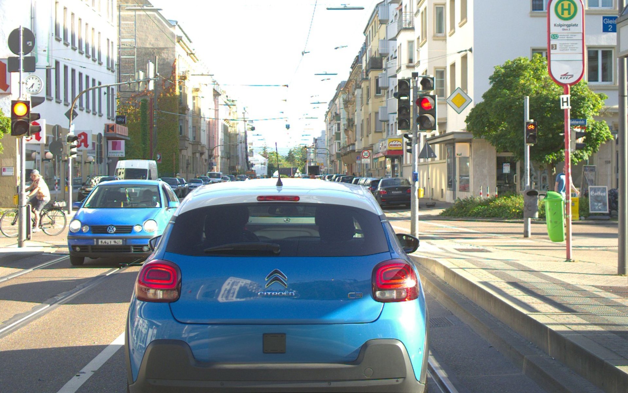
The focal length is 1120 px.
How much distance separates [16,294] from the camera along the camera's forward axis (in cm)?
1454

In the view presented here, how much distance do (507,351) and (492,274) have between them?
4.20m

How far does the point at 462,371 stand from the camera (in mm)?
8869

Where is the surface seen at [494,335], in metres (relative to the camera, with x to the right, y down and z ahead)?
(1.66, 1.29, 10.20)

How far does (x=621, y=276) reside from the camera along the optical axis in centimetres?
1407

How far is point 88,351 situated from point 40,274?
323 inches

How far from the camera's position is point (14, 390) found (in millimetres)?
7946

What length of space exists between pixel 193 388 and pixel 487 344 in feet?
15.8

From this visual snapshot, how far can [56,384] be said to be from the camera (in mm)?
8096

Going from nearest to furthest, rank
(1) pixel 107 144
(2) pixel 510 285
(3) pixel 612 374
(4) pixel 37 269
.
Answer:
(3) pixel 612 374
(2) pixel 510 285
(4) pixel 37 269
(1) pixel 107 144

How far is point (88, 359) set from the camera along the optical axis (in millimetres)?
9172

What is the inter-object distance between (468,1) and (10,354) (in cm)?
4595

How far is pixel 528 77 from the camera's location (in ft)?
135

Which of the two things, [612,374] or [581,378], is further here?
[581,378]

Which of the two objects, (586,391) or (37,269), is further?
(37,269)

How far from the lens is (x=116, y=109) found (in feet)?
238

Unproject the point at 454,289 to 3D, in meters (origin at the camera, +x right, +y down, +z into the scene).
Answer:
(1.75, 1.18, 13.78)

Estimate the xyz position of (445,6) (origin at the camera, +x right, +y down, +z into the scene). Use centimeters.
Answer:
(688, -951, 5766)

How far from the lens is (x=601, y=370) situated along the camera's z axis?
7.27 meters

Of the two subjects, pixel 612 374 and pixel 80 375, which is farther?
pixel 80 375

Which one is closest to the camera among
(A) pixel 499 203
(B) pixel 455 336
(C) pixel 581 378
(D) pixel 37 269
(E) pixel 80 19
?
(C) pixel 581 378

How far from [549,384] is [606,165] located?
43.2m

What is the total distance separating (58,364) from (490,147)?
41.4 meters
